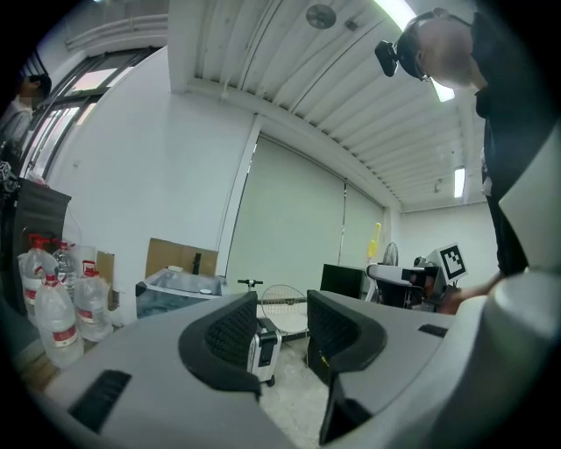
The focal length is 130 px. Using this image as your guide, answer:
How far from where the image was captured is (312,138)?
1.73 metres

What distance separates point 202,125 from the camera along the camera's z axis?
1089 mm

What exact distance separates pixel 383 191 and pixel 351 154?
167.0 centimetres

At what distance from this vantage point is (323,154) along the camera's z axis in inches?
78.66

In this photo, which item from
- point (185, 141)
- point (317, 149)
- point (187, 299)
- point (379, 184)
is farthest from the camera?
point (379, 184)

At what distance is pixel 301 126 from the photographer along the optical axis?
160.9 centimetres

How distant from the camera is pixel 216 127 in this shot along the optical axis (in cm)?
116.8

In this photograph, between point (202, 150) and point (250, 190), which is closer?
point (202, 150)

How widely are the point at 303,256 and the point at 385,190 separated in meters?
3.17

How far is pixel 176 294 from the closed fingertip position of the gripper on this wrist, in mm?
708

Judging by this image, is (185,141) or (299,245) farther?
(299,245)

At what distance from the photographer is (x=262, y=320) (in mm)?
880

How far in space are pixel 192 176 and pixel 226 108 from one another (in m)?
0.99

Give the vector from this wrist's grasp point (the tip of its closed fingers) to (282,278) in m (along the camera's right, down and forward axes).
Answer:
(0.002, 0.630, 1.545)

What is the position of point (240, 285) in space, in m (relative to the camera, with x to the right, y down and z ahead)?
(-0.462, 0.667, 1.375)

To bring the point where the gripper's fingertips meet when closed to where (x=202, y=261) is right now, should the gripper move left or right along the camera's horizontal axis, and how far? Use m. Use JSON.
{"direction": "left", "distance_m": 0.693}

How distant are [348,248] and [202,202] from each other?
8.301 ft

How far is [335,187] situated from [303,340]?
8.223 feet

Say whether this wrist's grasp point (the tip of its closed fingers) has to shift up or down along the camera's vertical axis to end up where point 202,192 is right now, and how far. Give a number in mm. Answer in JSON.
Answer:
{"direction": "up", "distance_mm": 362}

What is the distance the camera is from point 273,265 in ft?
5.26

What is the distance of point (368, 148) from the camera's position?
1.96m

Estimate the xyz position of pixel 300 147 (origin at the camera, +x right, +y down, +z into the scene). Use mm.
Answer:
(285, -1222, 1885)

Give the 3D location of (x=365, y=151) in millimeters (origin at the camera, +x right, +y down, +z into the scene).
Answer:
(1563, -1393, 2038)

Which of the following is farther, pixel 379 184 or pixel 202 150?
pixel 379 184

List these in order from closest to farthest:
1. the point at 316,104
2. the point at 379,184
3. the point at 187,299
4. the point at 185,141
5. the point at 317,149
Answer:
the point at 187,299
the point at 185,141
the point at 316,104
the point at 317,149
the point at 379,184

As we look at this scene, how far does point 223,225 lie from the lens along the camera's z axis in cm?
116.4

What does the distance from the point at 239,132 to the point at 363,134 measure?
187.0cm
